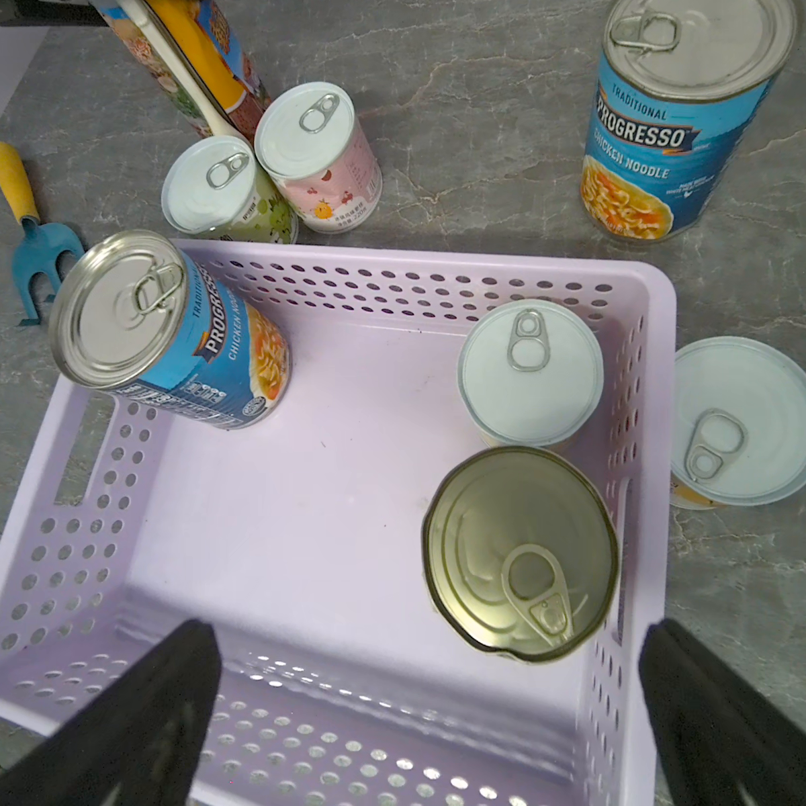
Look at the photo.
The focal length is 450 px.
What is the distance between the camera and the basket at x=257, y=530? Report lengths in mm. 309 millimetres
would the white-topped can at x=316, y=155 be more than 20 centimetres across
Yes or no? no
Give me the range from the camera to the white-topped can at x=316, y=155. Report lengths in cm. 30.6 centimetres
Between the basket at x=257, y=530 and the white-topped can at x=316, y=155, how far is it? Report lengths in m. 0.240 metres
